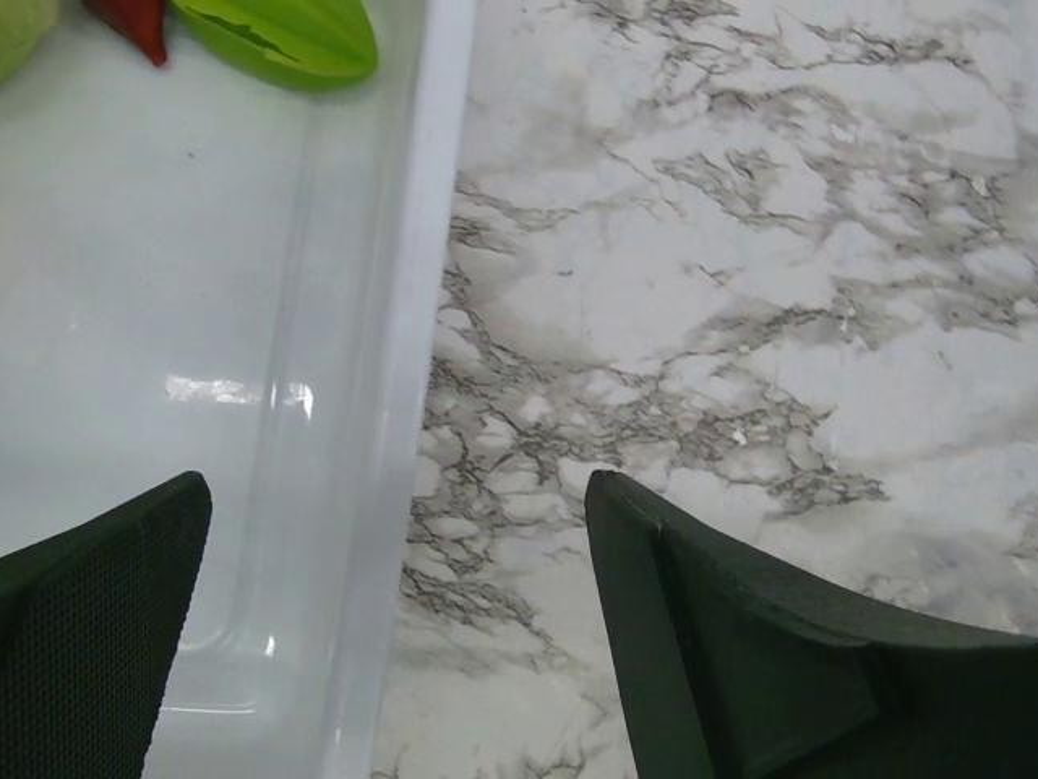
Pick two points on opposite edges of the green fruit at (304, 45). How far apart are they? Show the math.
True size ≈ 8.0 cm
Edge pixels: (206, 45), (375, 45)
Size in pixels = 375 - 206 = 169 px
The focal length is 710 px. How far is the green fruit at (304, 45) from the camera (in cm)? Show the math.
Depth = focal length × true size / size in pixels = 710 × 8.0 / 169 = 33.6 cm
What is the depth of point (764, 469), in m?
0.371
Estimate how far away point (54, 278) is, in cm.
33.4
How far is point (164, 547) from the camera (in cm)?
12.3
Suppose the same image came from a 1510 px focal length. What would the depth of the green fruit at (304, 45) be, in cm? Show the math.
Depth = focal length × true size / size in pixels = 1510 × 8.0 / 169 = 71.5 cm
